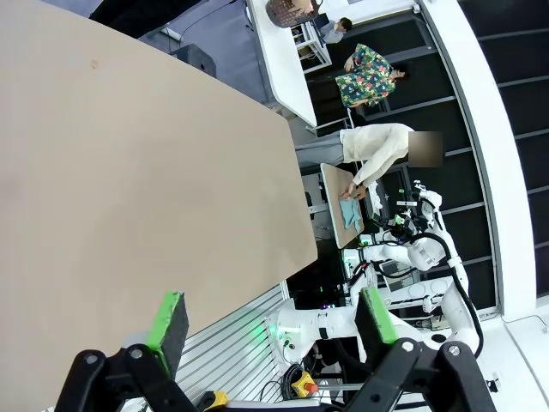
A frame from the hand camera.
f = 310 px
the depth at point (333,265)? [cm] Answer: 207 cm
Give the depth of the basket @ (287,11) relative to the camera. [cm] Answer: 132 cm
Estimate the camera's range to point (482,198). [cm] Answer: 356 cm
Which would the camera see as farther away: the tan tabletop @ (129,190) or point (334,65)? Answer: Point (334,65)
distance point (333,265) and the tan tabletop @ (129,190)
[cm] Answer: 176 cm
how far is it the basket @ (287,11) to point (520,184)
[cm] Answer: 371 cm
Measured from the camera, is point (304,396) farther than point (520,184)? Answer: No
Point (65,322): less than 10 cm from camera? Answer: No
